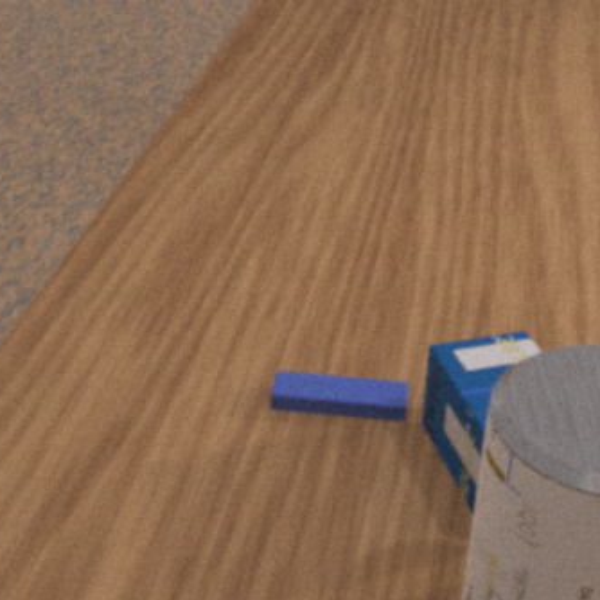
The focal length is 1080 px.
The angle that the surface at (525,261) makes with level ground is 0 deg.
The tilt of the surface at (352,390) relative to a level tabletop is 0 deg.
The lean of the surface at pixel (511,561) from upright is 0 deg.
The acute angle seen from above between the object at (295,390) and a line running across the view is 8 deg.
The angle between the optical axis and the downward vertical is 57 deg.
